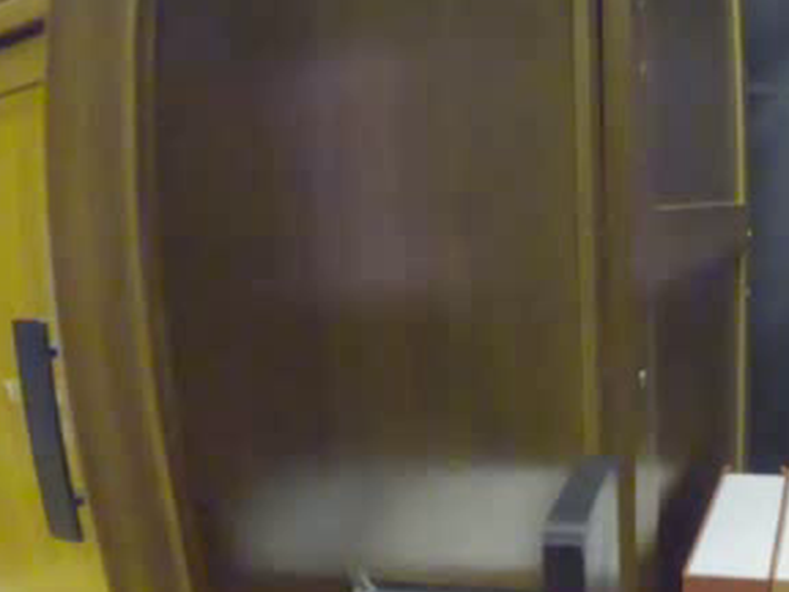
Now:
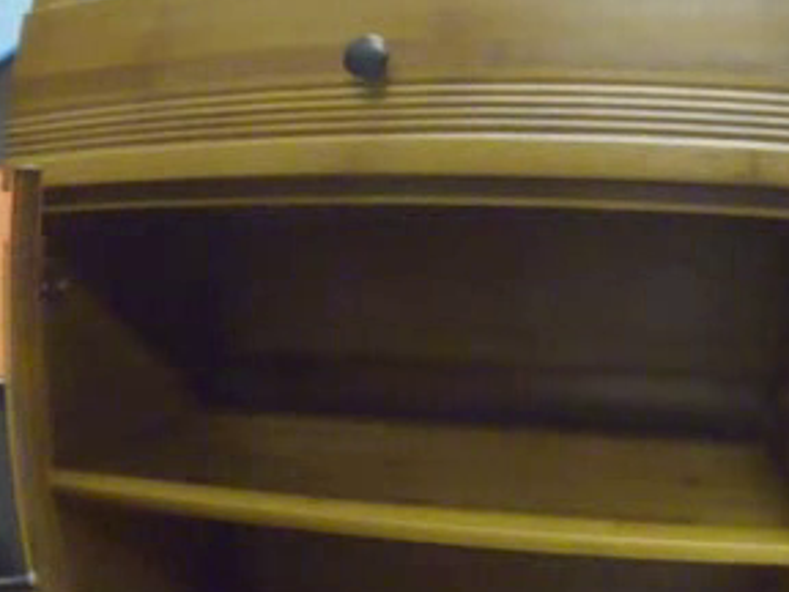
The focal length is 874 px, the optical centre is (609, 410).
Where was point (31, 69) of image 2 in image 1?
out of view
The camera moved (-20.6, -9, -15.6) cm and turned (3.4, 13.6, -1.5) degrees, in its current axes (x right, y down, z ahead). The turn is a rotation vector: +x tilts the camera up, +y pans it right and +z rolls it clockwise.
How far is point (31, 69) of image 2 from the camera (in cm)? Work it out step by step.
Same point in image 1: out of view, so can't triangulate
Depth ~ 44.4 cm
